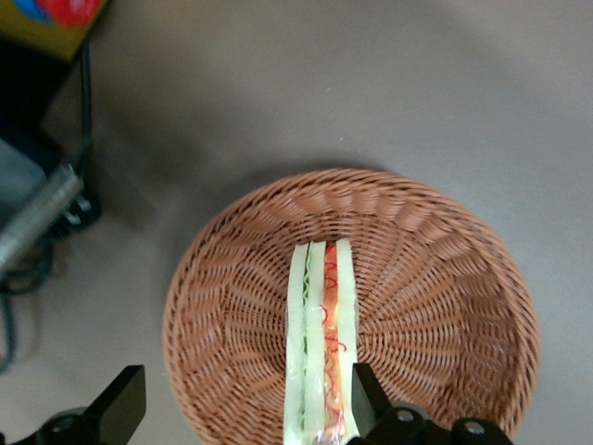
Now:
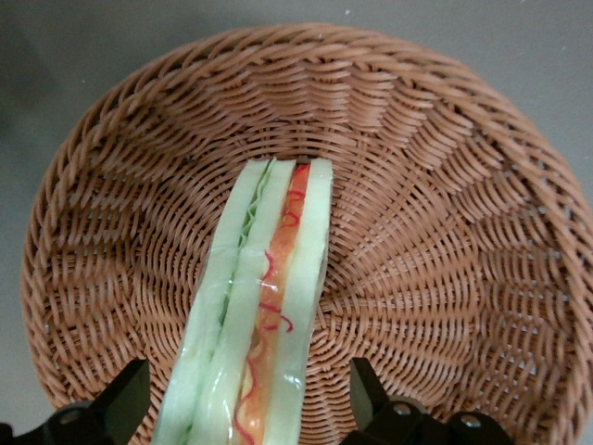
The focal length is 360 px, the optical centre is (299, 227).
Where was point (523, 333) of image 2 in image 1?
[489, 327]
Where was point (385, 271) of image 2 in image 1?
[395, 300]
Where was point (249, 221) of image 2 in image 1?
[306, 287]
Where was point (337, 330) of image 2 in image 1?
[370, 344]
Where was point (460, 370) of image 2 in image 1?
[458, 358]
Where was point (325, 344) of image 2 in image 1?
[364, 354]
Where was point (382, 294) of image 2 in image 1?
[395, 316]
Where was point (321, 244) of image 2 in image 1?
[352, 295]
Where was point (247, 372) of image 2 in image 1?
[326, 377]
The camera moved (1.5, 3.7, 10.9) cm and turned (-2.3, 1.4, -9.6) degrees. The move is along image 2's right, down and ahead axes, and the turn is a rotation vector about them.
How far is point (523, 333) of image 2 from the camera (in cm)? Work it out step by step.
Match in image 1: (489, 327)
Lens distortion: small
Without the rotation = (489, 327) rotated by (2.3, -1.4, 9.6) degrees = (458, 339)
Parallax in x = 458 - 523 = -65 px
Pixels from centre = 458 - 299 = 159 px
Depth = (focal length * move right - pixels from centre * move ahead) / parallax = (360 * 1.5 - 159 * 10.9) / (-65) = (540 - 1733.1) / (-65) = -1193.1 / (-65) = 18.4 cm
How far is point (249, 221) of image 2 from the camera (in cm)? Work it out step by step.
Match in image 1: (306, 287)
Lens distortion: small
Without the rotation = (306, 287) rotated by (2.3, -1.4, 9.6) degrees = (288, 272)
Parallax in y = 272 - 221 = 51 px
Pixels from centre = 272 - 227 = 45 px
Depth = (focal length * move down - pixels from centre * move ahead) / parallax = (360 * 3.7 - 45 * 10.9) / 51 = (1332 - 490.5) / 51 = 841.5 / 51 = 16.5 cm
